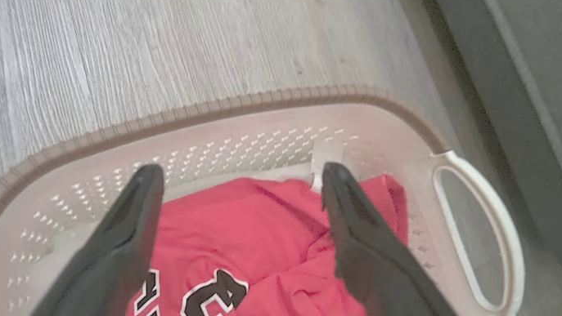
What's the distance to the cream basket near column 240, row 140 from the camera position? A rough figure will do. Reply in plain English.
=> The range from the camera to the cream basket near column 240, row 140 is 26 cm.
